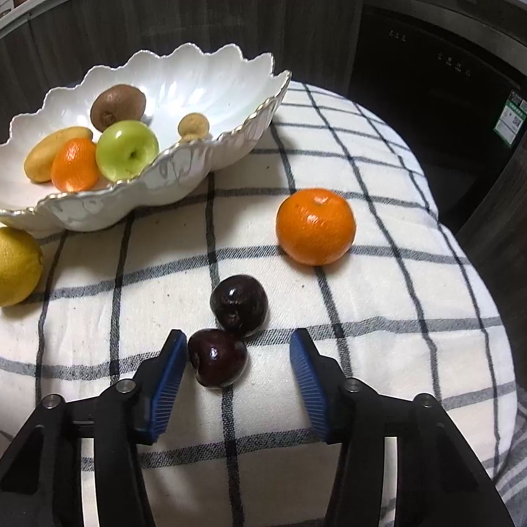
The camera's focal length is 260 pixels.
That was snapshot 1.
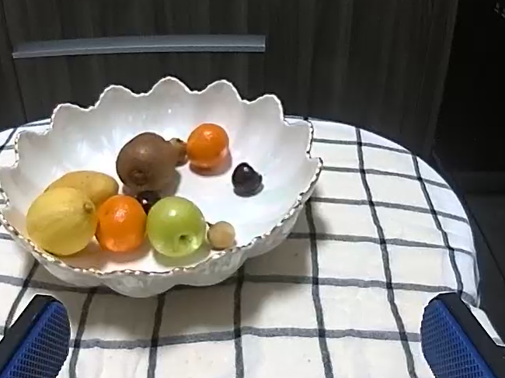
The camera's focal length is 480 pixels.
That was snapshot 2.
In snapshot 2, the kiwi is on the left.
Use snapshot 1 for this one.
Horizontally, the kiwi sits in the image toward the left.
